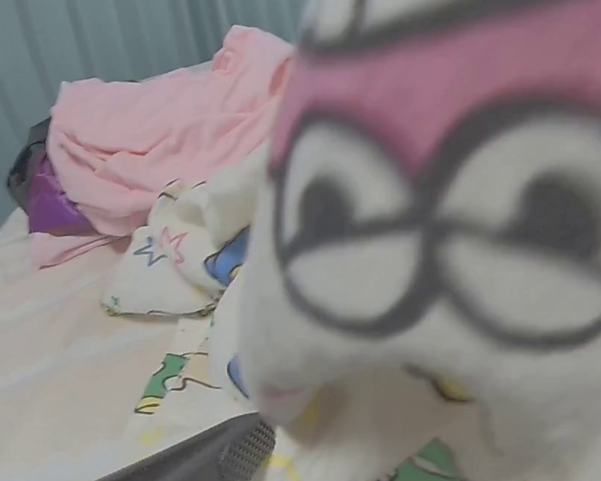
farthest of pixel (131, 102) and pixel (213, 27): pixel (213, 27)
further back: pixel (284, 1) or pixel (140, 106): pixel (284, 1)
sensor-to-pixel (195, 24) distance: 1.3 meters
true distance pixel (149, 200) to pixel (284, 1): 1.3 meters
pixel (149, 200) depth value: 0.3 meters
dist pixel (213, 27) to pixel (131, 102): 1.2 meters
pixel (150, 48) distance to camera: 1.4 meters
